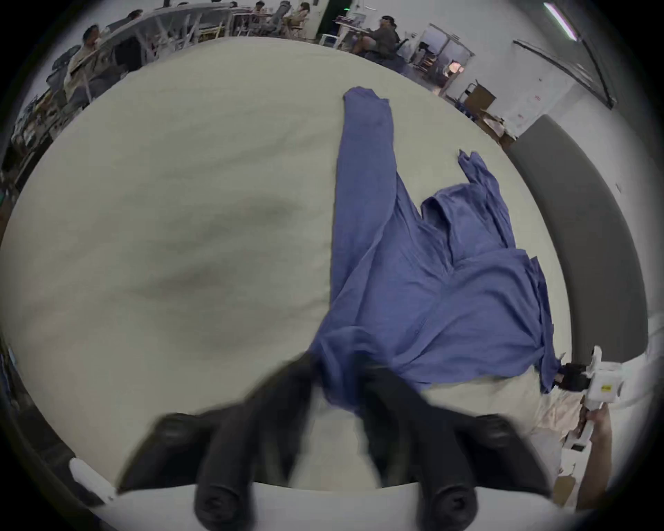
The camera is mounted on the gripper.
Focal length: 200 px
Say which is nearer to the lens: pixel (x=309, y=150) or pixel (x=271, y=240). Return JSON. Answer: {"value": "pixel (x=271, y=240)"}
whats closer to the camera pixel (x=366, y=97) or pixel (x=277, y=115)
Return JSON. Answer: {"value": "pixel (x=277, y=115)"}
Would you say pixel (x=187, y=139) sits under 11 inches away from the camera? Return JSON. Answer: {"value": true}
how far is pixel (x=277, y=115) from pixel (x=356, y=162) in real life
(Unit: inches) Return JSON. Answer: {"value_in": 5}
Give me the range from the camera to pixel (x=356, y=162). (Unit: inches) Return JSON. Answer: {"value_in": 8}
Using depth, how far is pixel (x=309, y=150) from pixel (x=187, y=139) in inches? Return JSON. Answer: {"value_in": 5}
